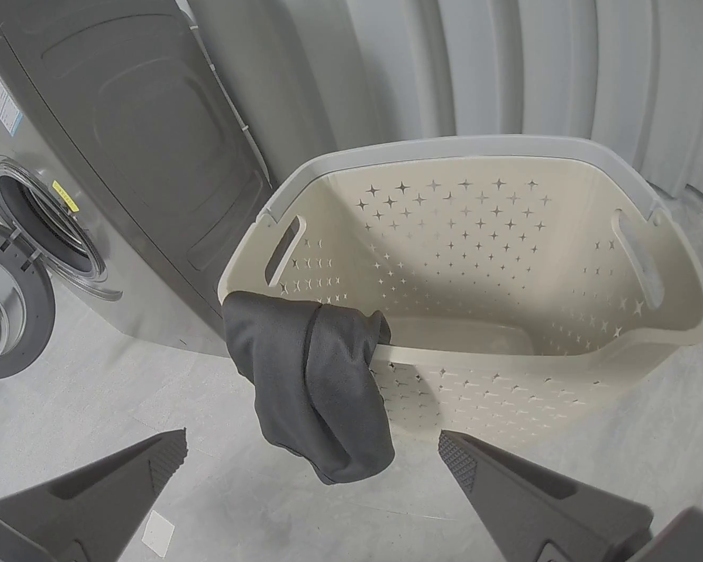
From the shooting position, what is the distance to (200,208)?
442 mm

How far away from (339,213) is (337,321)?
0.841 feet

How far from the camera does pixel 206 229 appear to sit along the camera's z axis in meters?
0.455

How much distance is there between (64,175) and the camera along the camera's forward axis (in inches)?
8.76

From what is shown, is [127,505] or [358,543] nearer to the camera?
[127,505]

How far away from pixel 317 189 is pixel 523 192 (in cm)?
26.8

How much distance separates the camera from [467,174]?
0.325 metres

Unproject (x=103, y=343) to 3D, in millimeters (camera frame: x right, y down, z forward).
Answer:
(-945, 236, 779)

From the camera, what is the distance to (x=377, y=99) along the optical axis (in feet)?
2.231

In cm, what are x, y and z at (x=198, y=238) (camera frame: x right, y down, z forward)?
(-26.7, -7.8, 43.7)

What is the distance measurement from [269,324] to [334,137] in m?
0.667

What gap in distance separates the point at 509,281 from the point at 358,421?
356 millimetres

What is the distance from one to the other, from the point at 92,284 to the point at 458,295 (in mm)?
800

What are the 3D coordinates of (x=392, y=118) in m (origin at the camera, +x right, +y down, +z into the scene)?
(0.122, -0.444, 0.702)

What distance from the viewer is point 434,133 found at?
66.5cm

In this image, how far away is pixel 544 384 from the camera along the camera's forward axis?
0.595 feet

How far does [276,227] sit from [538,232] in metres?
0.344

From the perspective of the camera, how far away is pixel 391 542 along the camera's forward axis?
310 mm

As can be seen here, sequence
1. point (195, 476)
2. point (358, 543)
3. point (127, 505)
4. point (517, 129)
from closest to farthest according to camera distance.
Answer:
point (127, 505)
point (358, 543)
point (195, 476)
point (517, 129)

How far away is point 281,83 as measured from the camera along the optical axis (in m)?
0.644

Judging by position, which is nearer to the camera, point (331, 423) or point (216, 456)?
point (331, 423)

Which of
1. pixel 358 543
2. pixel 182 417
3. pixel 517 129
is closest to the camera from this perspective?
pixel 358 543

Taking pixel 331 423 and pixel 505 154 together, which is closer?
pixel 331 423
